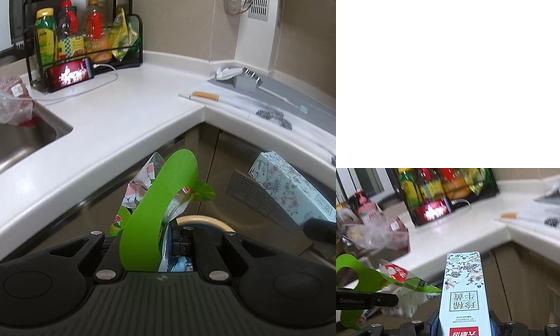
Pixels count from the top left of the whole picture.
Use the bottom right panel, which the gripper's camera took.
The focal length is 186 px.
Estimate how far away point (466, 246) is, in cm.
40.8
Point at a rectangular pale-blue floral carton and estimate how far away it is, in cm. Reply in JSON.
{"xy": [463, 293], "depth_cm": 14.8}
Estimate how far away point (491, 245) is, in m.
0.425
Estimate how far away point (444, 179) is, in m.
0.726
